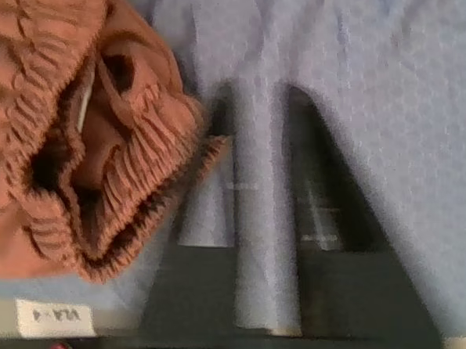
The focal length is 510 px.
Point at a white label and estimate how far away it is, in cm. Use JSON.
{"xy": [48, 319], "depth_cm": 66.5}
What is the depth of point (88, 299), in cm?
32.9
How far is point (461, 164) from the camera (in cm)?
24.5
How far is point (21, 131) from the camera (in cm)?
22.9
